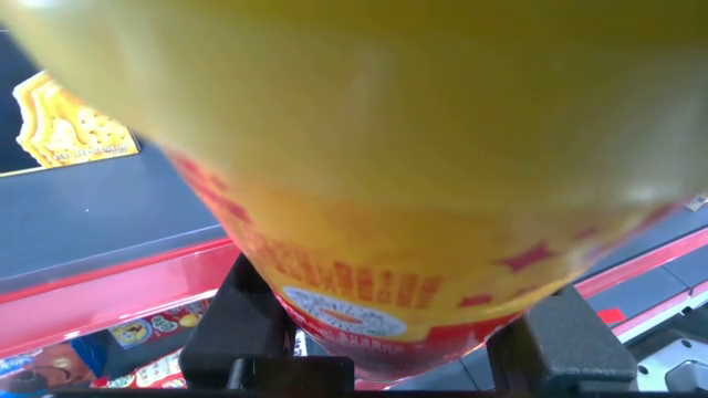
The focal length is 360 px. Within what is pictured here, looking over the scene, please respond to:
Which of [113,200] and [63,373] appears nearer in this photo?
[113,200]

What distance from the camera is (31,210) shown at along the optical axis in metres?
0.253

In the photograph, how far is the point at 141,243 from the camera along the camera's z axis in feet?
0.753

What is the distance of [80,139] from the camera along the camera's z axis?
276mm

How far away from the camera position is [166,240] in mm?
233

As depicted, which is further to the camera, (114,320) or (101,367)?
(101,367)

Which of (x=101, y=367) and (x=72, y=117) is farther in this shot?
(x=101, y=367)

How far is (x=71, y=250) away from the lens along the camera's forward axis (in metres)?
0.231

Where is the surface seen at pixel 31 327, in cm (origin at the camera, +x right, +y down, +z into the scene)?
(-17.8, 7.1, 19.9)

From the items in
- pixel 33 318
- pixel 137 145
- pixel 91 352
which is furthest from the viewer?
pixel 91 352

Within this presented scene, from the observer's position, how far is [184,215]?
26.0cm

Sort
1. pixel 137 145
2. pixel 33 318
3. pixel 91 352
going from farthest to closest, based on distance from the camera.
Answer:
pixel 91 352 > pixel 137 145 > pixel 33 318

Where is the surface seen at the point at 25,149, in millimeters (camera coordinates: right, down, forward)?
(-242, -37, 266)

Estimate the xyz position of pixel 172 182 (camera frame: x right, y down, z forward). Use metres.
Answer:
(-0.142, -0.014, 0.283)

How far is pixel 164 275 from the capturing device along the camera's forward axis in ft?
0.713

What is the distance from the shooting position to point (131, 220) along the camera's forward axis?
25.3cm

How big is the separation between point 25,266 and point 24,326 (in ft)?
0.136

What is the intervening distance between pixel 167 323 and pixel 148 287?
33.6 centimetres

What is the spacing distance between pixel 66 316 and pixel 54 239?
62 mm

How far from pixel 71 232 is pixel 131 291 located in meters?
0.073

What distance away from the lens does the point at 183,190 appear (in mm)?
278

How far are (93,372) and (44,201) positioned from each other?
0.309 metres

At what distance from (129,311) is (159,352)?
341 mm
